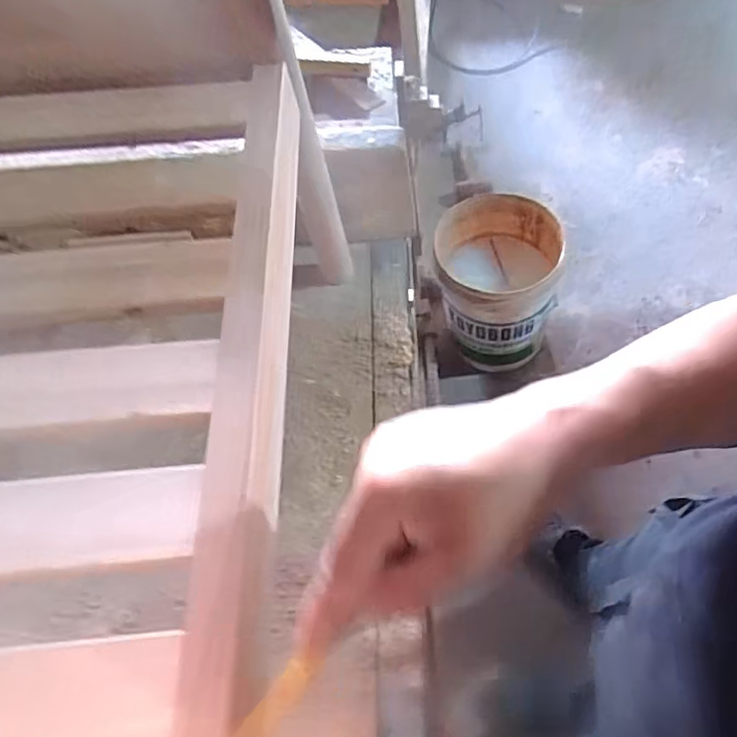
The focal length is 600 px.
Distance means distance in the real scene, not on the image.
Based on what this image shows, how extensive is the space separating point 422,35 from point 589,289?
3.623 ft

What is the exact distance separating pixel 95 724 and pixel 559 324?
147.7 centimetres

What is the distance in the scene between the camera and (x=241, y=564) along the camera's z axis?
379mm

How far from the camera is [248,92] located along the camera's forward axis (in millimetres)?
578

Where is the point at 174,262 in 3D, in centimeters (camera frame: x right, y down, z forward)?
(-13.9, -7.9, 49.4)

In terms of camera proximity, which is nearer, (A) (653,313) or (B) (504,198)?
(B) (504,198)

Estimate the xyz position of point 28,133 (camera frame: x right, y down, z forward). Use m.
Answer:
(-0.289, -0.206, 0.604)

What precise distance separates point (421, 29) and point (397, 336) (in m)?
1.69

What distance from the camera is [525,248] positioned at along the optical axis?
145.3cm

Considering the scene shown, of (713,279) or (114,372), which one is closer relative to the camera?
(114,372)

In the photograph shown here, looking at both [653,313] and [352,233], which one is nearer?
[352,233]

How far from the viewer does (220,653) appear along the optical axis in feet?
1.14

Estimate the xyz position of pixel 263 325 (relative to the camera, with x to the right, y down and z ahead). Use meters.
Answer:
(-0.071, -0.031, 0.468)

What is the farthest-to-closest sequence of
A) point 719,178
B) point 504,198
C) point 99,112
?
point 719,178 → point 504,198 → point 99,112

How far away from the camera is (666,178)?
1.85 m

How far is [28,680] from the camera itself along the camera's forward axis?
0.35 meters

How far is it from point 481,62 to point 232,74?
69.05 inches

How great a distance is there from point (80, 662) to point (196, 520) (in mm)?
90

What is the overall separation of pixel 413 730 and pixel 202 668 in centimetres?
32.7

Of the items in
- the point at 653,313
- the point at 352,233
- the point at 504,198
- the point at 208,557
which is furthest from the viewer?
the point at 653,313

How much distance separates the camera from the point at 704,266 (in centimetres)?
164.3

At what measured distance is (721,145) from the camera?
6.149 ft

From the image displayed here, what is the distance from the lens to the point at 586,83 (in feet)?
7.09
